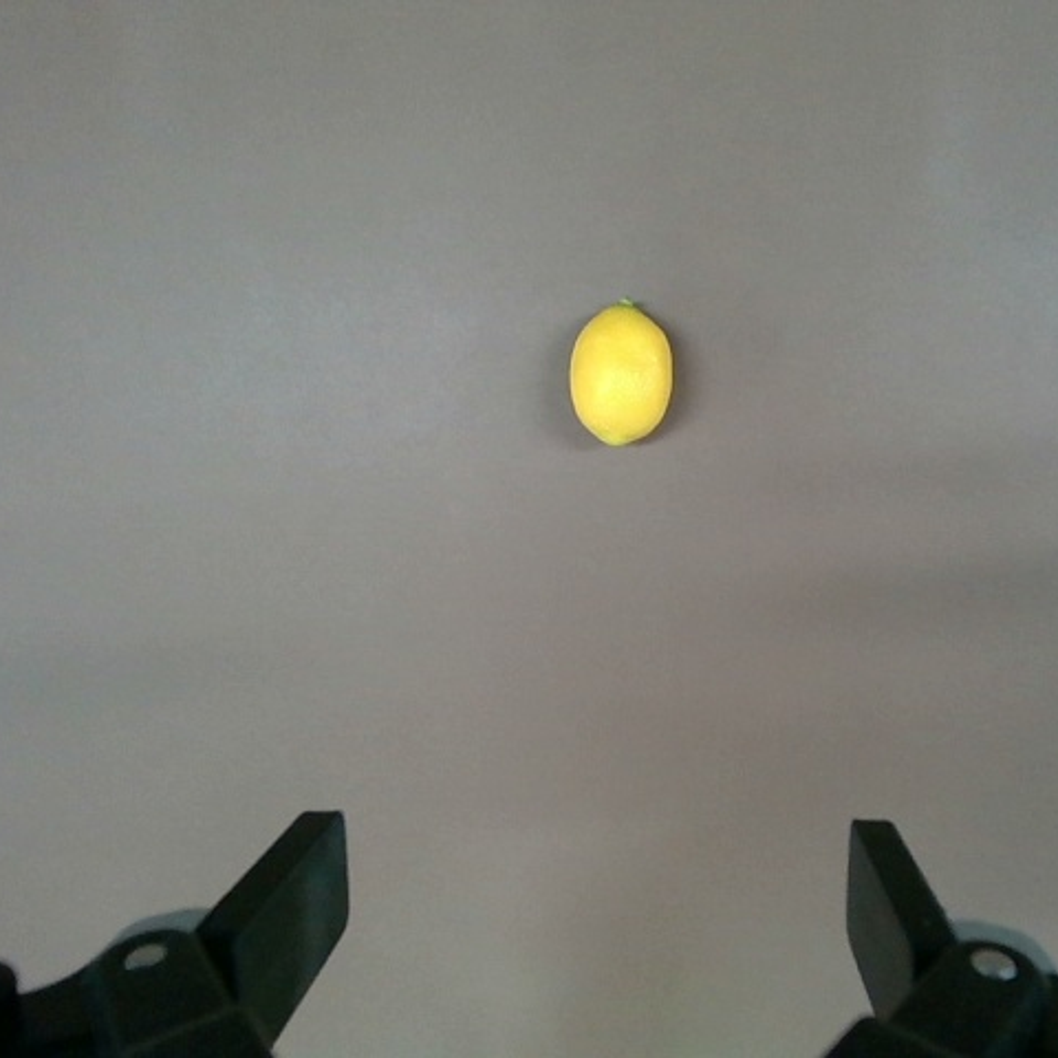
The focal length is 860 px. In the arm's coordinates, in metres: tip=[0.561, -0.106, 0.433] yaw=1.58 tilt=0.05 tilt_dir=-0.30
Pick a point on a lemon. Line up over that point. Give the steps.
Lemon: pixel (618, 375)
Where the gripper would land: (647, 546)
Offset right in the image: about -0.014 m
Offset up in the image: about 0.113 m
Image right, in the arm's axes = (cos(yaw), sin(yaw)) = (cos(1.58), sin(1.58)) = (-0.009, 1.000)
Image up, in the arm's axes = (-sin(yaw), cos(yaw)) = (-1.000, -0.009)
Move = offset right * image right + offset up * image up = -0.014 * (-0.009, 1.000) + 0.113 * (-1.000, -0.009) = (-0.113, -0.015) m
Goal = tip + move = (0.561, -0.106) + (-0.113, -0.015) = (0.448, -0.121) m
Length of the move = sqrt((-0.113)^2 + (-0.015)^2) = 0.114 m
Lined up already (within 0.02 m)? 0.114 >= 0.02, so no
